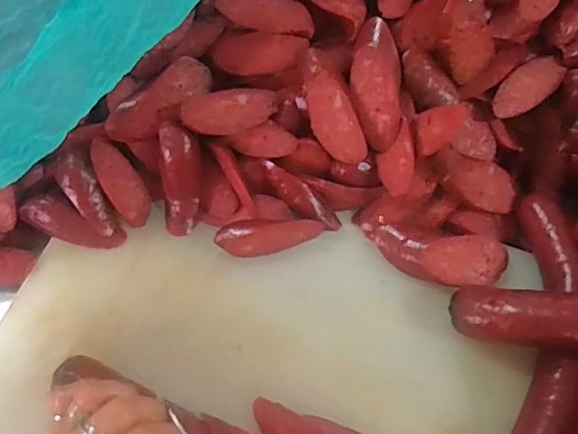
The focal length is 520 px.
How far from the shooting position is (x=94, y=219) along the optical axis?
16.29 inches

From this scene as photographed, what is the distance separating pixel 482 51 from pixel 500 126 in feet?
0.22

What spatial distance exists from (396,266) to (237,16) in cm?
23.3

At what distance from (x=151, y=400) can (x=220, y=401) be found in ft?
0.24

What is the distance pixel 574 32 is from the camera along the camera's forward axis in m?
0.43

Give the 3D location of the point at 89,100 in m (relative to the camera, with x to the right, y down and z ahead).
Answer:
(-0.142, -0.083, 0.373)

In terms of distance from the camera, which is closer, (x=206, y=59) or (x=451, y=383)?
(x=451, y=383)

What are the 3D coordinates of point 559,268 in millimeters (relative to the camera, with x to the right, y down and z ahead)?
(210, 40, 405)

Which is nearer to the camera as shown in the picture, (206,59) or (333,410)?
(333,410)

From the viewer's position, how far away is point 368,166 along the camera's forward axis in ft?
1.34

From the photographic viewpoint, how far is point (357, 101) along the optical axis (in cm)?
40.1

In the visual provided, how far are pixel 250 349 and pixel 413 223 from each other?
16.5 centimetres

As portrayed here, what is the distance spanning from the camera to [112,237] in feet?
1.36

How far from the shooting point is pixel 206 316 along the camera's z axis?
39.2 cm

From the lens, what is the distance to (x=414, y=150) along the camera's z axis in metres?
0.39

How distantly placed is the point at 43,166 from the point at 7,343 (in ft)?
0.44

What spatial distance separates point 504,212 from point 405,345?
139 millimetres

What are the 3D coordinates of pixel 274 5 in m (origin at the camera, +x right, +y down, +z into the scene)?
(-0.011, -0.163, 0.404)

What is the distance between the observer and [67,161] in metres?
0.41

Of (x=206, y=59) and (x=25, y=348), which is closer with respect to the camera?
(x=25, y=348)

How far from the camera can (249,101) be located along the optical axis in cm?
40.9
